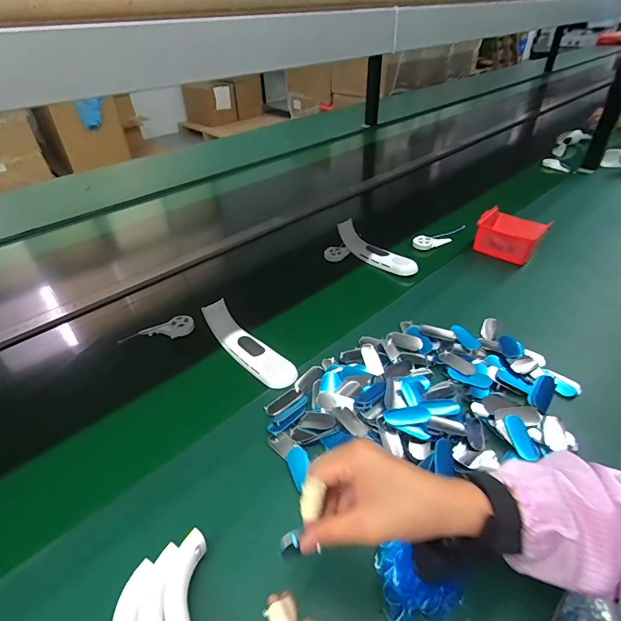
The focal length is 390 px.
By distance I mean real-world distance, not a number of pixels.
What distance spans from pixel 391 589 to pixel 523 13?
0.813m

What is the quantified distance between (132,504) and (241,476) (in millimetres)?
125

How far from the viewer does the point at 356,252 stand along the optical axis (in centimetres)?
84.2

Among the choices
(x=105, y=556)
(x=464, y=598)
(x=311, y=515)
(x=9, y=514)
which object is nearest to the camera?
(x=311, y=515)

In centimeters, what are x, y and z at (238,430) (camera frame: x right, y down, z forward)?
(-9.6, 16.0, 51.3)

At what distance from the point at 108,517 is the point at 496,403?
48.7 centimetres

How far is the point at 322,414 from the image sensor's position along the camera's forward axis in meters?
0.507

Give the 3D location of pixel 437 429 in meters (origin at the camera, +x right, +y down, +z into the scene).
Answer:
(0.154, 0.144, 0.466)

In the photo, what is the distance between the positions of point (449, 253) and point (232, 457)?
644 millimetres

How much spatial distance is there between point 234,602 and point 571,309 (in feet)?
2.288

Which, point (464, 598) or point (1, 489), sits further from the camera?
point (1, 489)

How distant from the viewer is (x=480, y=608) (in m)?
0.351

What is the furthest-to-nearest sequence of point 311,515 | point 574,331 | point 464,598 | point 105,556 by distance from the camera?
1. point 574,331
2. point 105,556
3. point 464,598
4. point 311,515

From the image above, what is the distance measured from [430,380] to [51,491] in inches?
20.52

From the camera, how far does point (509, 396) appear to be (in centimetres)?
52.3

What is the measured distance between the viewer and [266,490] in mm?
445

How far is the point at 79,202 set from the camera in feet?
7.549

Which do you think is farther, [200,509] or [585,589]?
[200,509]

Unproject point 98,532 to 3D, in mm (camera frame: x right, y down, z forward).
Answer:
(-226, 238, 412)

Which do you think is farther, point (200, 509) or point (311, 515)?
point (200, 509)

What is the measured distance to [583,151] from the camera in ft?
4.635

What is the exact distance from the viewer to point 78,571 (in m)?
0.377

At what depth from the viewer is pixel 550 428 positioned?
492 mm
